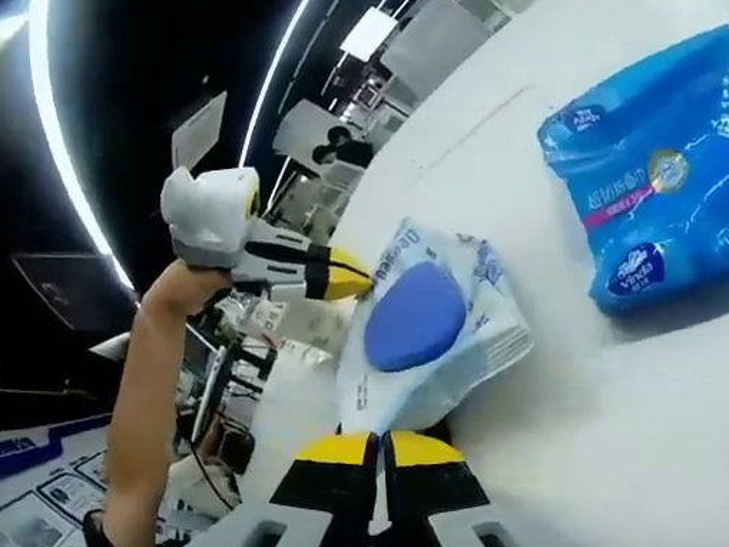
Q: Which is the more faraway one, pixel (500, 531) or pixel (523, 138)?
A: pixel (523, 138)
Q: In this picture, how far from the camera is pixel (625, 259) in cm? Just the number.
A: 7.6
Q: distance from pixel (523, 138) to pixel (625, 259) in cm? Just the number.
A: 20.4
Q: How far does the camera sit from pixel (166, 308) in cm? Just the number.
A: 23.5
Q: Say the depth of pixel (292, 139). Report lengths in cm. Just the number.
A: 468.9
